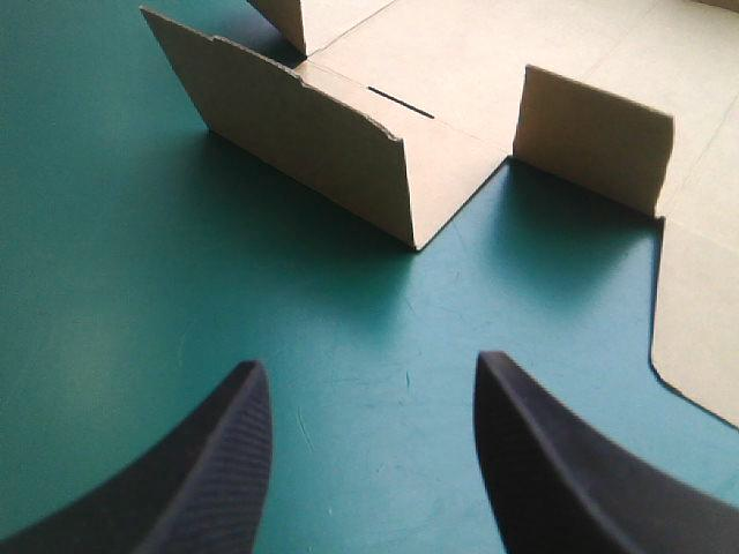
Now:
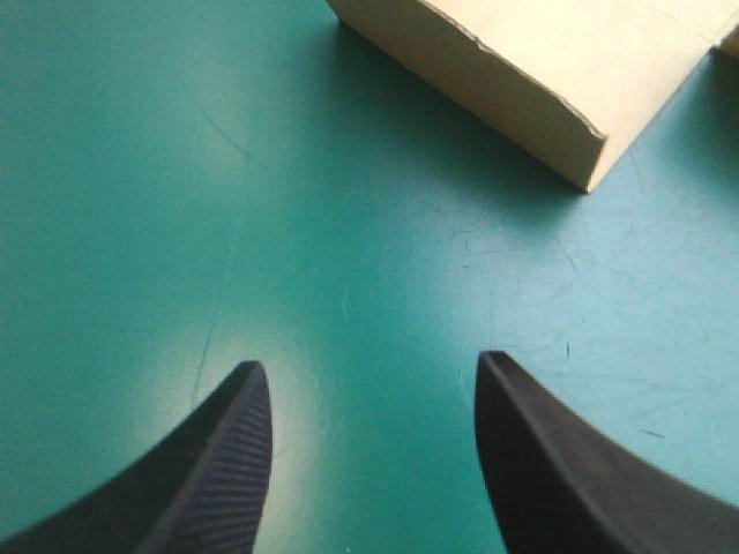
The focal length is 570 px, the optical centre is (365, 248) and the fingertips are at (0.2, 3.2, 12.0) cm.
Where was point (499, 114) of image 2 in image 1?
[335, 177]
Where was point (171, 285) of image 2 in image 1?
out of view
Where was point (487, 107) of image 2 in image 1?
[327, 175]
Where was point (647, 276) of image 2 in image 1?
[475, 312]
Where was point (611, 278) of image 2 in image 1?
[443, 316]
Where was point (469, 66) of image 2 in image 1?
[302, 120]
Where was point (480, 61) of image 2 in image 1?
[307, 104]
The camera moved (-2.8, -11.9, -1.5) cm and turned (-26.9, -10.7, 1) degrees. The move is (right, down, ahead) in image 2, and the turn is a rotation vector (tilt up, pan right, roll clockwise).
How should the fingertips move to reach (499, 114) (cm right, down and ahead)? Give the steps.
Match in image 1: (335, 177)
Lens distortion: small
Without the rotation = (335, 177) rotated by (26.9, 10.7, -1) degrees = (445, -140)
Shift in y = -140 − 114 = -254 px
Pixels from centre = -140 − 248 = -388 px
Depth = (focal length × move down − pixels from centre × move ahead) ÷ shift = (570 × (-11.9) − (-388) × (-1.5)) ÷ (-254) = (-6783 − 582) ÷ (-254) = -7365 ÷ (-254) = 29.0 cm
Right of the camera = (x − centre x) × depth ÷ focal length = (499 − 365) × 29.0 ÷ 570 = 6.8 cm
Down from the camera = (y − centre y) × depth ÷ focal length = (114 − 248) × 29.0 ÷ 570 = -6.8 cm
Offset = (right, down, depth) − fingertips = (6.8, -6.8, 29.0) − (0.2, 3.2, 12.0) = (6.6, -10.0, 17.0) cm
If I closed now, would that point be between the fingertips? no
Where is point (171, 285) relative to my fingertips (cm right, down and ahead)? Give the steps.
Match in image 1: out of view, so can't triangulate
Estimated depth ≈ 32.7 cm
Right of the camera = (x − centre x) × depth ÷ focal length = (171 − 365) × 32.7 ÷ 570 = -11.1 cm
Down from the camera = (y − centre y) × depth ÷ focal length = (285 − 248) × 32.7 ÷ 570 = 2.1 cm
Offset = (right, down, depth) − fingertips = (-11.1, 2.1, 32.7) − (0.2, 3.2, 12.0) = (-11.3, -1.1, 20.7) cm
If I closed now, would that point be between the fingertips? no
